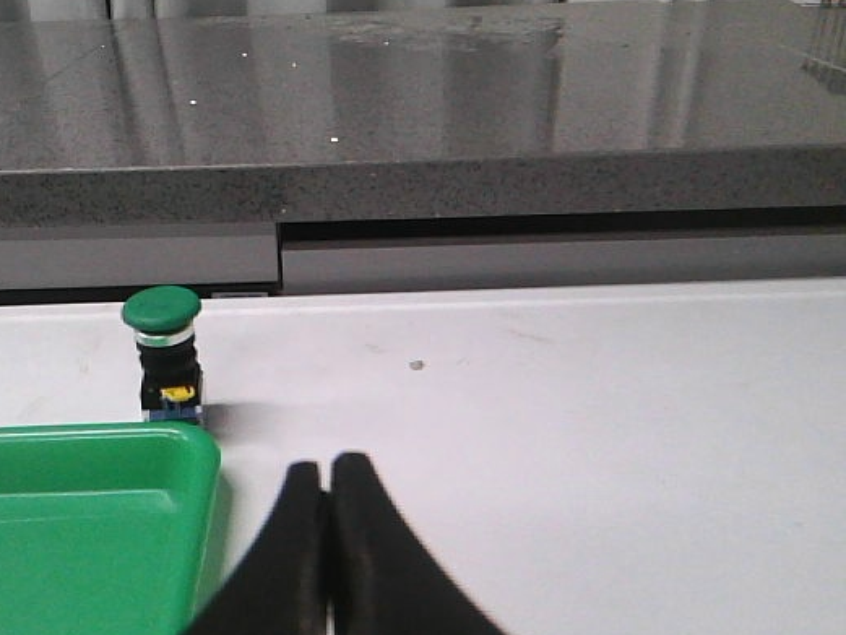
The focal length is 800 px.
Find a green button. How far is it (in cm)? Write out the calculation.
Location: (161, 309)
Opposite edges: (122, 309), (198, 309)
Size in pixels = 198 - 122 = 76 px
Physical size ≈ 3.7 cm
Depth = focal length · physical size / size in pixels = 800 · 3.7 / 76 = 38.9 cm
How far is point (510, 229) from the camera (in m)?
0.552
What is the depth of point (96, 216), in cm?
52.5
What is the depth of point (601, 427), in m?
0.420
